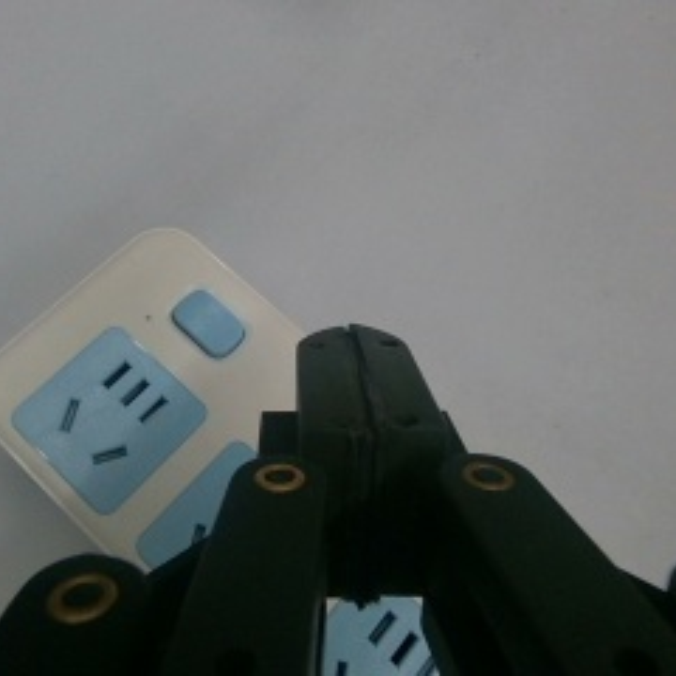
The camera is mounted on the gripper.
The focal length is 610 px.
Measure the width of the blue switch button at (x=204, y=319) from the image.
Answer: 0.011 m
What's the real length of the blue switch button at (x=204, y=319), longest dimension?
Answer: 0.017 m
